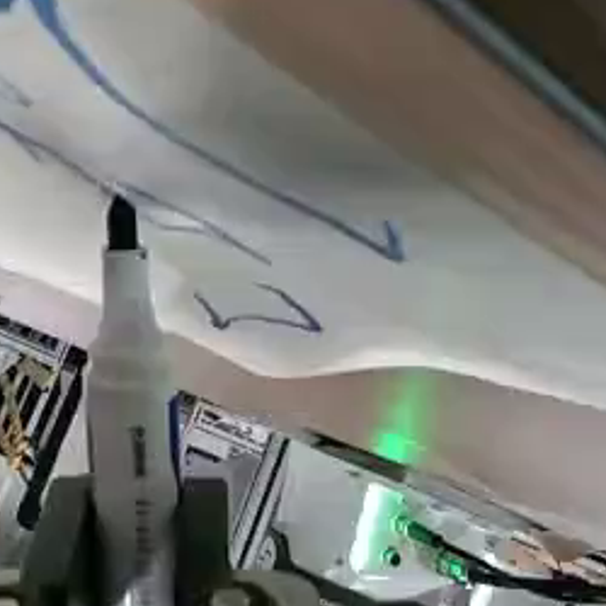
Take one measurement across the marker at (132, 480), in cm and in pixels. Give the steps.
Actual size ≈ 1.2 cm
Opposite edges: (92, 482), (174, 478)
Apparent size = √((174 - 92)² + (482 - 478)²) = 82 px
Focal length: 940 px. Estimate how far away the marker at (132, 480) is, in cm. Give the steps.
Depth = focal length · actual size / apparent size = 940 · 1.2 / 82 = 13.8 cm
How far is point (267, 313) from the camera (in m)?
0.17
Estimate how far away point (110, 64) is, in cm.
8.5
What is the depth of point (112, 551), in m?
0.14
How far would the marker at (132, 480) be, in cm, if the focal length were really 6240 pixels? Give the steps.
Depth = focal length · actual size / apparent size = 6240 · 1.2 / 82 = 91.3 cm
